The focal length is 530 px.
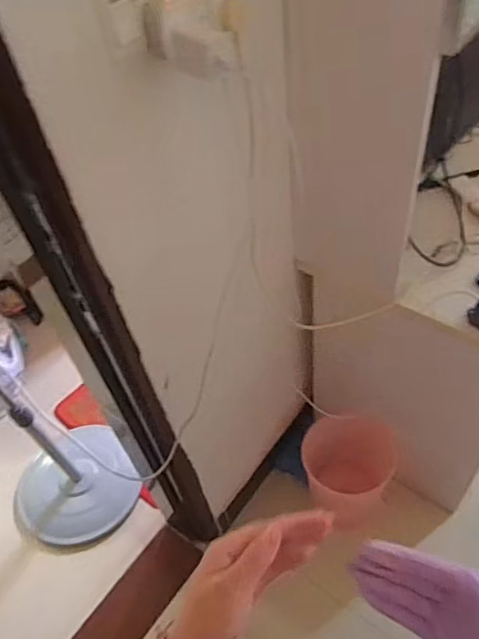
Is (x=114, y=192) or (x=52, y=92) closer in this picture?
(x=52, y=92)

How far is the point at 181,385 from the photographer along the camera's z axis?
1035 millimetres

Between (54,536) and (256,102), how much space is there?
4.712 ft

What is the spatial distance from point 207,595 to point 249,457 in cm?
117.0

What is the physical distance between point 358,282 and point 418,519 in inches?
32.35

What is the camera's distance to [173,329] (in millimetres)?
959

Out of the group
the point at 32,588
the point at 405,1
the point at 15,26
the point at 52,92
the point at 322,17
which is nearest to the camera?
the point at 15,26

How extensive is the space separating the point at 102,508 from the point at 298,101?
1308 millimetres

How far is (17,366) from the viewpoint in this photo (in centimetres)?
202.9

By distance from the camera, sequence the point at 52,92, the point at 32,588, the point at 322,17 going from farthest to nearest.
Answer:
the point at 32,588 → the point at 322,17 → the point at 52,92

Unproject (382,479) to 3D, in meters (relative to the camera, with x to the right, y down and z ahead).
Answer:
(0.429, 0.480, 1.555)

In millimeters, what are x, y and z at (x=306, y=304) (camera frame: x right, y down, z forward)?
(161, -33, 1278)

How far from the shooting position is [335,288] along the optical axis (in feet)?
3.908

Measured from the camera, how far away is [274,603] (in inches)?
57.37

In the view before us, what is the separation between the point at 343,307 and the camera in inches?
47.77

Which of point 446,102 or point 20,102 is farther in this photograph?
point 446,102

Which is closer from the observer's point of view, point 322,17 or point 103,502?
point 322,17

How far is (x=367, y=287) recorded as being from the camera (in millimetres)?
1135

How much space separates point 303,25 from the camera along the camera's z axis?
835 millimetres

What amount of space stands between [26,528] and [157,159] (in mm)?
1373

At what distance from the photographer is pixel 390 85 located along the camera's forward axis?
0.817 metres

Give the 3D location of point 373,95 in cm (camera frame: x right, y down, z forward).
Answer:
(21.0, -34.6, 84.2)

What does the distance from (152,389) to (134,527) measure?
0.819 metres
